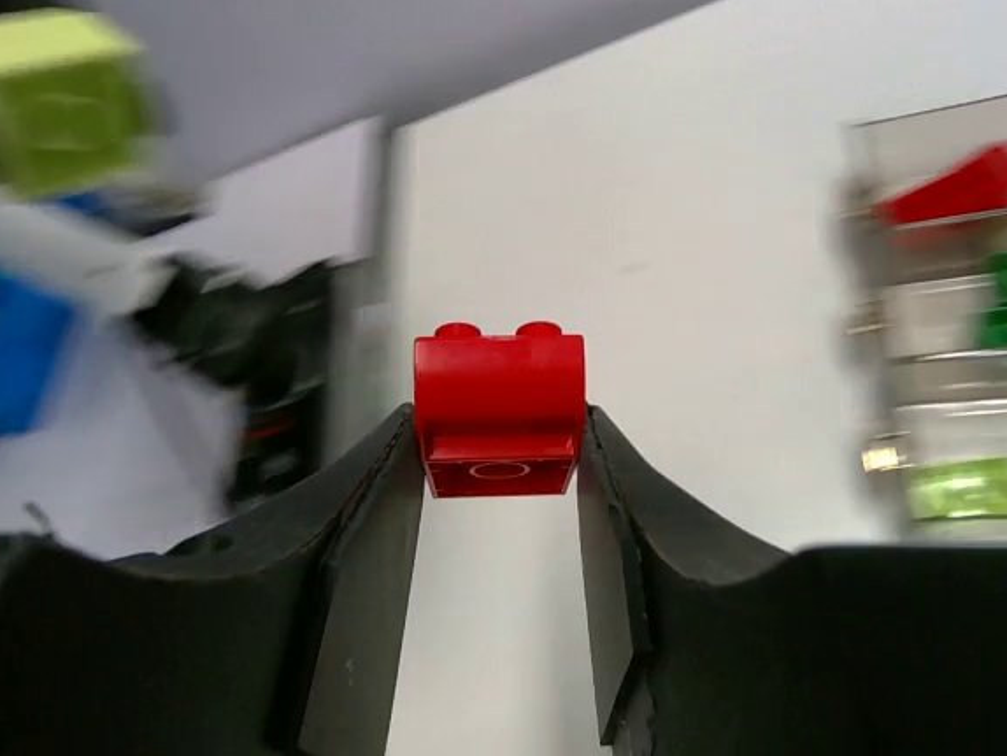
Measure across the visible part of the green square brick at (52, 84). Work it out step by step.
Actual size ≈ 4.0 cm
Endpoints: (43, 11), (67, 190)
Size in the image = sqrt((67 - 43)^2 + (190 - 11)^2) = 181 px
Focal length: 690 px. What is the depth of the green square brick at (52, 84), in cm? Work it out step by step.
Distance from the camera = focal length * actual size / size in the image = 690 * 4.0 / 181 = 15.2 cm
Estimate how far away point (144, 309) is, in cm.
46.1
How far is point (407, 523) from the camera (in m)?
0.12
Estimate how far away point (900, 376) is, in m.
0.39
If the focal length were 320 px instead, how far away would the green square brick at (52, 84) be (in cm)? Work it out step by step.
Distance from the camera = focal length * actual size / size in the image = 320 * 4.0 / 181 = 7.1 cm
